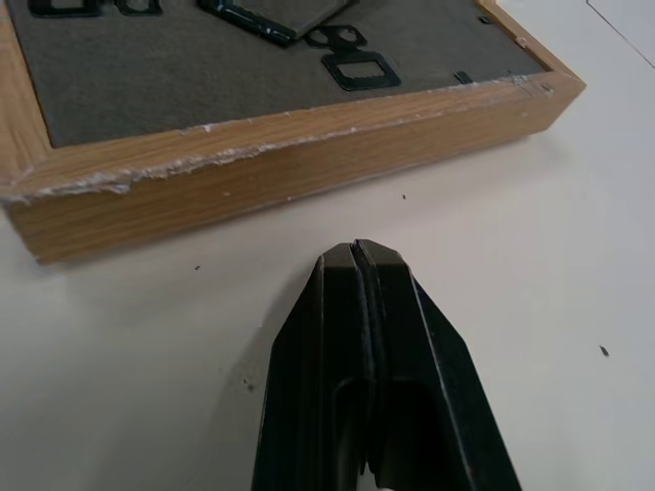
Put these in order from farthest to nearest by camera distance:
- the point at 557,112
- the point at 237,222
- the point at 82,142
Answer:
the point at 557,112, the point at 237,222, the point at 82,142

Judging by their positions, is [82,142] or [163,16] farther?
[163,16]

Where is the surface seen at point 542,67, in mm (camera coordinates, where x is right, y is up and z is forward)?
(80, 65, 145)

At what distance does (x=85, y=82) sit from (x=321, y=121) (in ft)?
0.17

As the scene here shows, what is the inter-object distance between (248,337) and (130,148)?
1.83 inches

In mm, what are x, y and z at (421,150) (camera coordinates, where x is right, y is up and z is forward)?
(29, 28, 118)

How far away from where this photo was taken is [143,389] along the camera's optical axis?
0.08 m

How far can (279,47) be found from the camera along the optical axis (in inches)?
4.51

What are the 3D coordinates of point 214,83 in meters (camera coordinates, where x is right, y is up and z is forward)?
(-0.026, 0.039, 0.097)

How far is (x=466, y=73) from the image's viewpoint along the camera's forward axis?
131 millimetres

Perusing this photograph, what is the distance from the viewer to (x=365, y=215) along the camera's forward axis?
121 millimetres

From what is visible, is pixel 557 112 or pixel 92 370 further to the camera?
pixel 557 112

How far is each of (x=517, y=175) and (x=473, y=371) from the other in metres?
0.11

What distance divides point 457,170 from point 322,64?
0.06m

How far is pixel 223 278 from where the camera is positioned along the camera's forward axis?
9.8cm

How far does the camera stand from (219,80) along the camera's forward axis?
9.9 cm

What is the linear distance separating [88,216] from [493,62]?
13.6 centimetres

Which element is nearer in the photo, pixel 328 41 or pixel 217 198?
pixel 217 198

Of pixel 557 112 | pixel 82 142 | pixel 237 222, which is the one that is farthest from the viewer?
pixel 557 112

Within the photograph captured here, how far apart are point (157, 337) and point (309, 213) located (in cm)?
5.1

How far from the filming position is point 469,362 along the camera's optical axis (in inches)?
2.47

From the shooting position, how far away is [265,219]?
109mm

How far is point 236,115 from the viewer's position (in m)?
0.09
